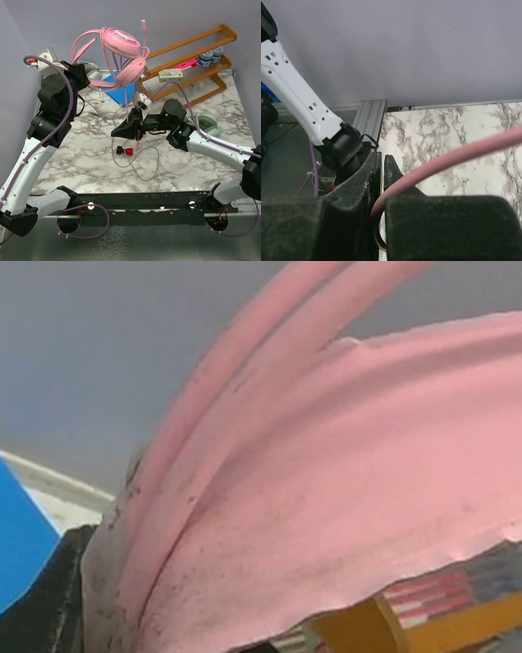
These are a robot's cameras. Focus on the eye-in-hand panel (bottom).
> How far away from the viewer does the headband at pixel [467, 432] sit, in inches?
Its depth is about 3.8 in.
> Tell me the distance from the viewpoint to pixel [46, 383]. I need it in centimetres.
67.8 cm or so.
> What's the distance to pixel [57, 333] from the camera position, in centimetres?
Close to 63.8 cm.
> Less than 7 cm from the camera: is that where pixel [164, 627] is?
no
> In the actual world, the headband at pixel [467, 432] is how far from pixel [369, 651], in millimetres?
~349 mm
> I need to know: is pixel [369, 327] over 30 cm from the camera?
yes
